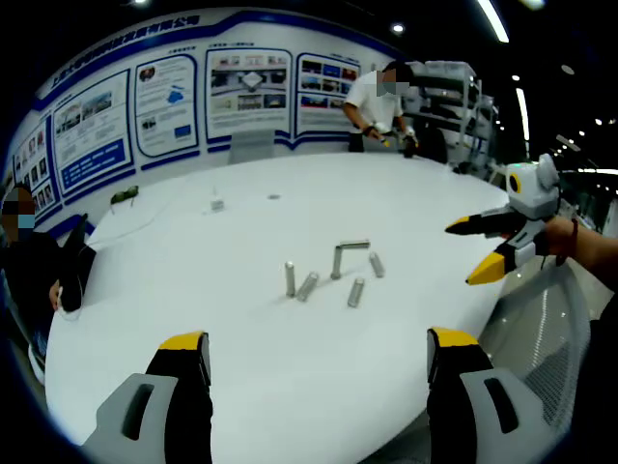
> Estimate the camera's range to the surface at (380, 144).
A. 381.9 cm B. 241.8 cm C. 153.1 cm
C
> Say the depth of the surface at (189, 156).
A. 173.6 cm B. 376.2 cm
A
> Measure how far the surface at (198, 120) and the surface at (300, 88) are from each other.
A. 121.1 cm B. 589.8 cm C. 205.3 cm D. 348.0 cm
A
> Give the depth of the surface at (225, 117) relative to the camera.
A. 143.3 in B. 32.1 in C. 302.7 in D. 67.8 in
D
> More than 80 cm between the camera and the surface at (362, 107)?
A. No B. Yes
B
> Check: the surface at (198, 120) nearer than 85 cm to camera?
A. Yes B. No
B
